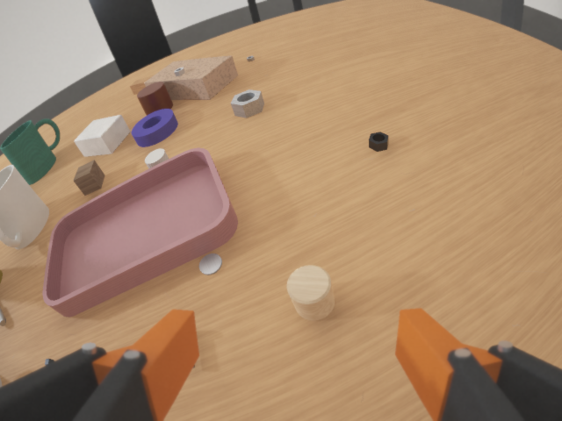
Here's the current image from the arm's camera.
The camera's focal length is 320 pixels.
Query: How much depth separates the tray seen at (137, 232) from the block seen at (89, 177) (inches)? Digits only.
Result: 2.5
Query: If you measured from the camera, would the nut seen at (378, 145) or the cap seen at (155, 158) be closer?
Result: nut
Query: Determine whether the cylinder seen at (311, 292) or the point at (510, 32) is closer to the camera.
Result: cylinder seen at (311, 292)
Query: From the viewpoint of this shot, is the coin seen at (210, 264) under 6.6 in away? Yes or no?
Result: No.
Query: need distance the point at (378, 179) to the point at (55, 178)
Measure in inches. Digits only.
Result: 19.7
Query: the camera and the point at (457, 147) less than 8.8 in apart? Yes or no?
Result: No.
